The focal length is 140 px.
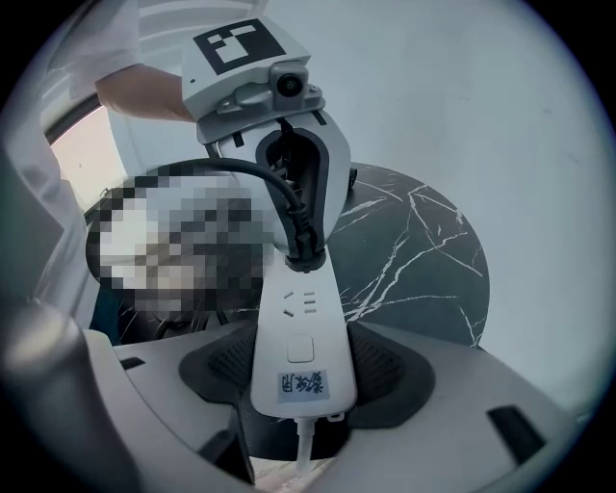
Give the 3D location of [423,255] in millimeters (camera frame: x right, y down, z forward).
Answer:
(143, 9, 152)

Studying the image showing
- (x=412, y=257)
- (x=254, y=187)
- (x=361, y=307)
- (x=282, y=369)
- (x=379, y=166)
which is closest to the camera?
(x=282, y=369)

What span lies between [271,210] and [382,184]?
0.337 metres

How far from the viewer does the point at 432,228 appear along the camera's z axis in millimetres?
187

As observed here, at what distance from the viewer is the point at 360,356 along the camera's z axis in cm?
6.6

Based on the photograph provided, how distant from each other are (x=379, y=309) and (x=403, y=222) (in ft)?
0.510

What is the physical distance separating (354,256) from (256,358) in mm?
136

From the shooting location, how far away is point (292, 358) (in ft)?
0.232

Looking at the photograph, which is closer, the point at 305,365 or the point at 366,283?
the point at 305,365

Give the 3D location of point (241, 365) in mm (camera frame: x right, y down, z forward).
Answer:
(-35, 62, 61)

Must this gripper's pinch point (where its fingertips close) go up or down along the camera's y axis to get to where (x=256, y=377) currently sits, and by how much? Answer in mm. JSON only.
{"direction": "down", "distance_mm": 20}

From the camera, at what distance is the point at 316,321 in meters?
0.086

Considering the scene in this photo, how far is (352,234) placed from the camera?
0.626 feet

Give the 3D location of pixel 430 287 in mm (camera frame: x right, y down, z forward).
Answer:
(127, 40, 121)

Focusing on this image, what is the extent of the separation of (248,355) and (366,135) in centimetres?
67.2

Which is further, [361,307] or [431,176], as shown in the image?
[431,176]

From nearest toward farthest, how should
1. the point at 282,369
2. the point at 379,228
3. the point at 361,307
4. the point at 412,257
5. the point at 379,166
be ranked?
the point at 282,369, the point at 361,307, the point at 412,257, the point at 379,228, the point at 379,166

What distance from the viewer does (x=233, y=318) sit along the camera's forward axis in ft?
0.405

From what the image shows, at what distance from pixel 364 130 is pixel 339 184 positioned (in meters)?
0.562

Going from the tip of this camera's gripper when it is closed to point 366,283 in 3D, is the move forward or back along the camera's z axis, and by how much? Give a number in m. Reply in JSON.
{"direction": "forward", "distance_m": 0.028}

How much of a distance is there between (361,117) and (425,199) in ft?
1.383

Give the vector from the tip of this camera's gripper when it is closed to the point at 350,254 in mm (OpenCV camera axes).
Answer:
(58, -46, 58)

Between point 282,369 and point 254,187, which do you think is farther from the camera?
point 254,187

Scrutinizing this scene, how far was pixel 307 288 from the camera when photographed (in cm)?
10.0

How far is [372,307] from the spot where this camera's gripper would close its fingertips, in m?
0.065

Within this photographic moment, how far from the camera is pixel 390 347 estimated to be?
50 mm

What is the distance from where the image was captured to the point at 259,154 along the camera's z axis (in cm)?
8.6
